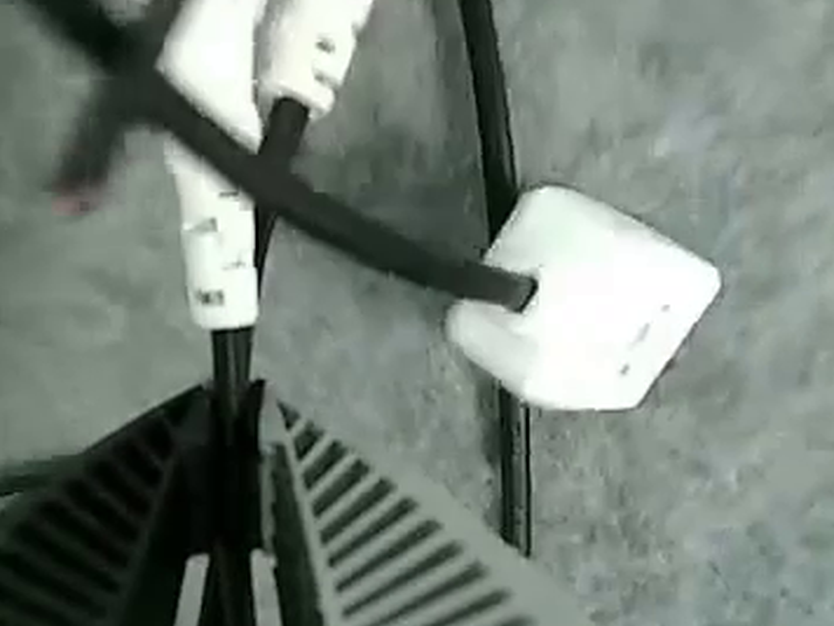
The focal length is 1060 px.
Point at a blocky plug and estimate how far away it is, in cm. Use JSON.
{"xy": [586, 305], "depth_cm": 16.4}
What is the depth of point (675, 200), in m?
0.181
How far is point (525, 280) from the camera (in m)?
0.163
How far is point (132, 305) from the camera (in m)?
0.206
